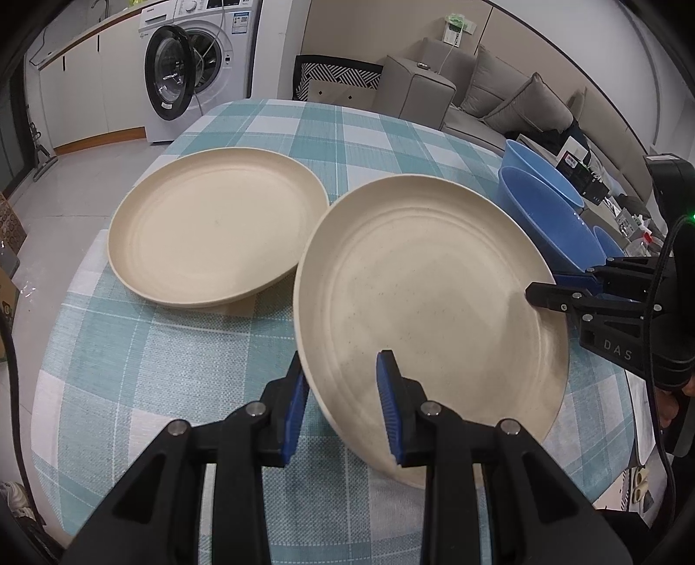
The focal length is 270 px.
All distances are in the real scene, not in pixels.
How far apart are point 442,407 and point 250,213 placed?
0.219 metres

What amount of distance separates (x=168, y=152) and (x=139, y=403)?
0.320 meters

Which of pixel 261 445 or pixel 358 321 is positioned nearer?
pixel 261 445

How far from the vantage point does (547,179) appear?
36.1cm

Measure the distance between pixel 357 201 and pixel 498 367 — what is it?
14.3cm

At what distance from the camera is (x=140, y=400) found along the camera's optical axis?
0.401 ft

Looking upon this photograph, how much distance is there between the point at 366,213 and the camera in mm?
167

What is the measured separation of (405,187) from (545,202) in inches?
9.31

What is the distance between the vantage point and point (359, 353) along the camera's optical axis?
0.142 m

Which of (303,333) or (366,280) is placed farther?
(366,280)

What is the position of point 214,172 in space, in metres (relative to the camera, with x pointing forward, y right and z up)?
(0.242, -0.141, 0.125)

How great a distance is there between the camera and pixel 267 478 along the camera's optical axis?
119 millimetres

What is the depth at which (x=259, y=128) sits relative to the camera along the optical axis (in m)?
0.341

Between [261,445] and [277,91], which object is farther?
[277,91]

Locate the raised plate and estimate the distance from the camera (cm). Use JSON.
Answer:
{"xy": [430, 304], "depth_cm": 16.4}

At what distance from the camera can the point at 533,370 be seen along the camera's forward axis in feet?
0.490

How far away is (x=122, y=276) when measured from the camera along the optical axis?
5.60 inches

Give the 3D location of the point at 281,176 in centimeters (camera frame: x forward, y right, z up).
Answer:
(25.2, -6.6, 11.6)
